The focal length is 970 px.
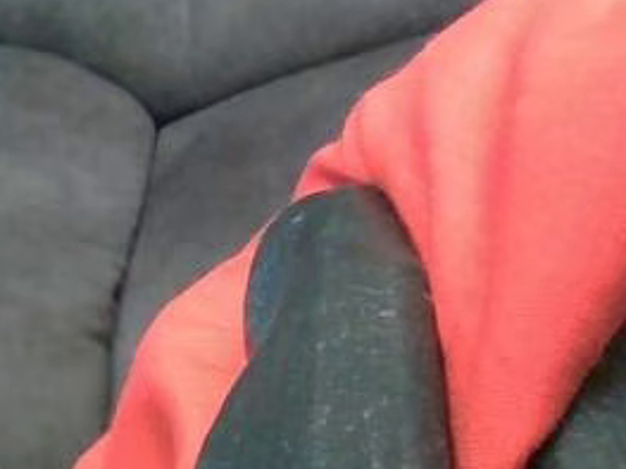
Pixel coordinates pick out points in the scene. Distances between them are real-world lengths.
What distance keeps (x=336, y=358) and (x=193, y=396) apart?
48 mm

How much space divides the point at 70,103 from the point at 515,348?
914 millimetres

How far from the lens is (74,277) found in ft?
2.451

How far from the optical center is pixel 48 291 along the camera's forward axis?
71.6 centimetres

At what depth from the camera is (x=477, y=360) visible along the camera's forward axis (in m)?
0.063

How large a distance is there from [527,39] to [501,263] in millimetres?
17

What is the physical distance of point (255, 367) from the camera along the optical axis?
0.065 metres

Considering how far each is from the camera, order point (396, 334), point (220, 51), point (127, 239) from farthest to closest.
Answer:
point (220, 51) > point (127, 239) > point (396, 334)

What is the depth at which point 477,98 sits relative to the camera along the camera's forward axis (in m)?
0.071

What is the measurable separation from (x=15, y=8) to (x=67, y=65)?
0.075 metres

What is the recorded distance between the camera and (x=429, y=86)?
0.261ft

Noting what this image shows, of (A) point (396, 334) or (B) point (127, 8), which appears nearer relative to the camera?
(A) point (396, 334)

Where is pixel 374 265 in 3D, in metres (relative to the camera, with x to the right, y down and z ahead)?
(0.005, 0.002, 0.071)

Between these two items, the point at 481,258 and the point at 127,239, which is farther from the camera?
the point at 127,239

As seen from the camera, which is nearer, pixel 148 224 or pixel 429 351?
pixel 429 351

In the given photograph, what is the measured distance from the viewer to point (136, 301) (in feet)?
2.546

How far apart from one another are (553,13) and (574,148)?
0.039 feet

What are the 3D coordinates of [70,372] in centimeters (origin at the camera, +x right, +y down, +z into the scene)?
(-16.4, 9.2, 67.7)

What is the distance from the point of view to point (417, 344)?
2.48 inches

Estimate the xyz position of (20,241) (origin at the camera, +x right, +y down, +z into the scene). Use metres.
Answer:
(-0.220, 0.004, 0.744)

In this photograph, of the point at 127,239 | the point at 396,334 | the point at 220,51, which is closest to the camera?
the point at 396,334

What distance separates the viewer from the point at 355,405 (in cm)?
5.8
